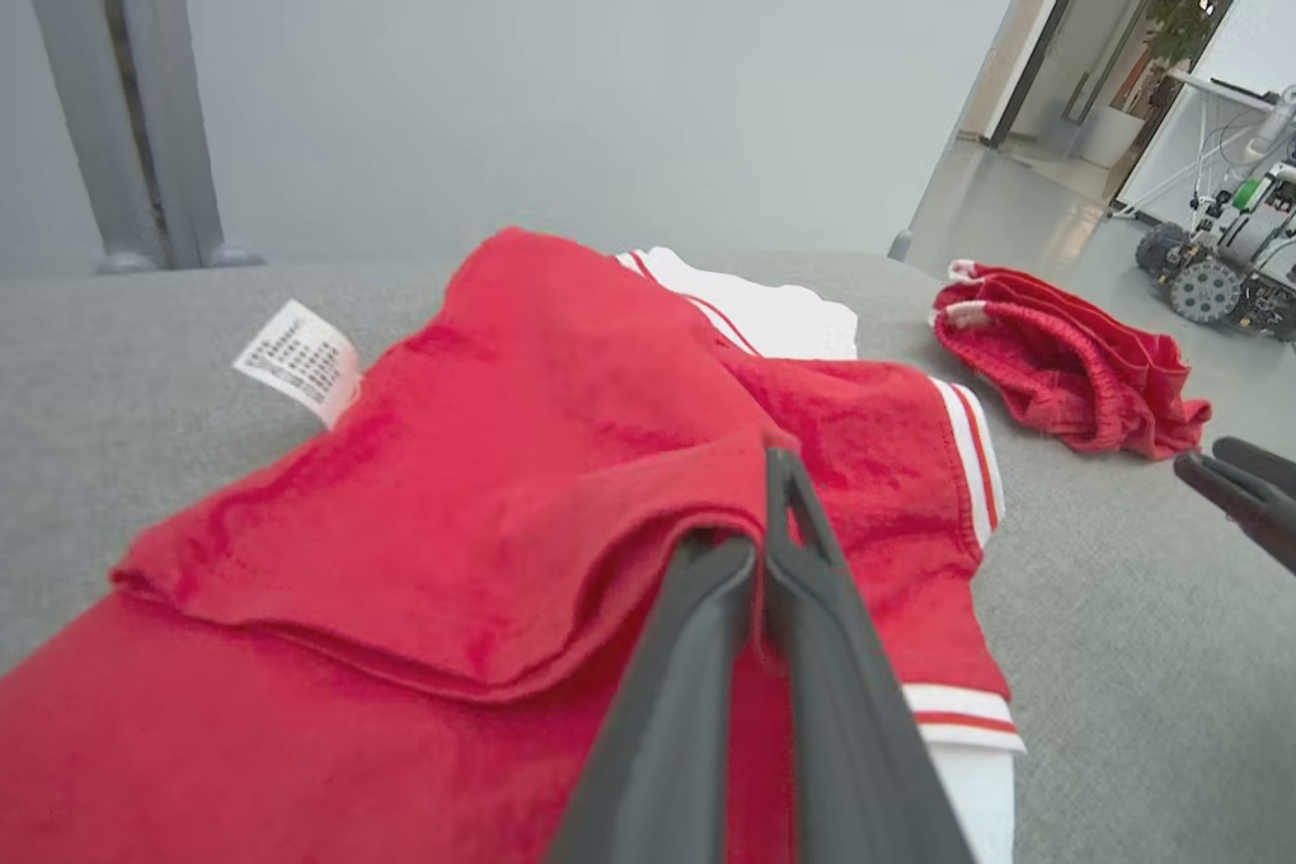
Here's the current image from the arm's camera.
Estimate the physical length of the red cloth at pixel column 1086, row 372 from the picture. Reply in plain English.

Around 0.168 m, longest side.

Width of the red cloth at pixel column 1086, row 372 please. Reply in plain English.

I'd put it at 0.079 m.

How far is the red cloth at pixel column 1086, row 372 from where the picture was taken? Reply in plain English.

0.344 m from the camera.

